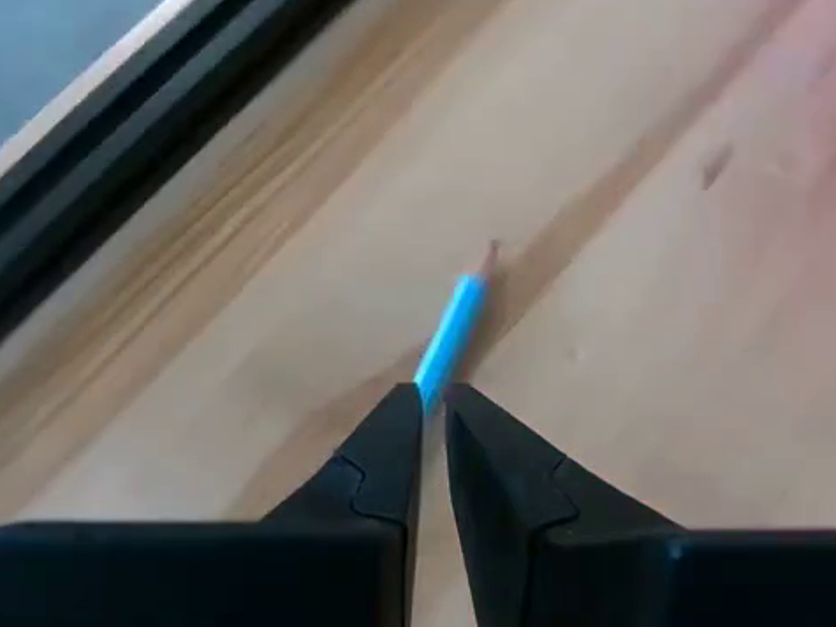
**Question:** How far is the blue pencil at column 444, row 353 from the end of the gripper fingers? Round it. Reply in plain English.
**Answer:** Measured from the fingertips, the blue pencil at column 444, row 353 is 3 centimeters away.

